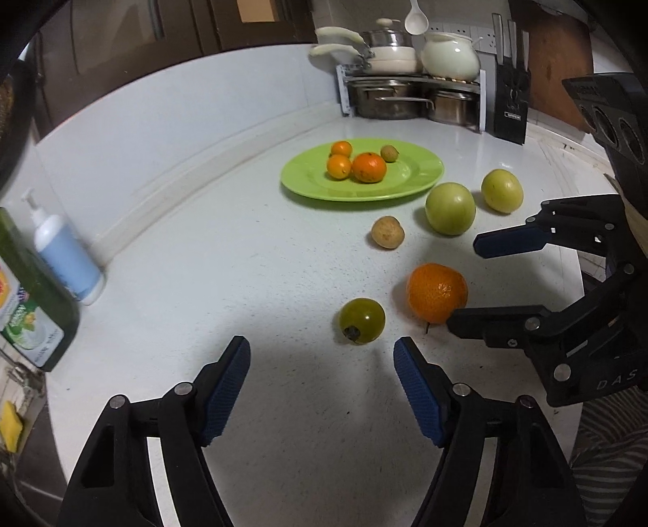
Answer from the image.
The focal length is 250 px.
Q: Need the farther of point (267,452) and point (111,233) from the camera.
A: point (111,233)
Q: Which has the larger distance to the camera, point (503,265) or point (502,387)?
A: point (503,265)
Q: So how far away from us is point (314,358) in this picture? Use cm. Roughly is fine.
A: 15
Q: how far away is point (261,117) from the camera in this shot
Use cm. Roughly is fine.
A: 45
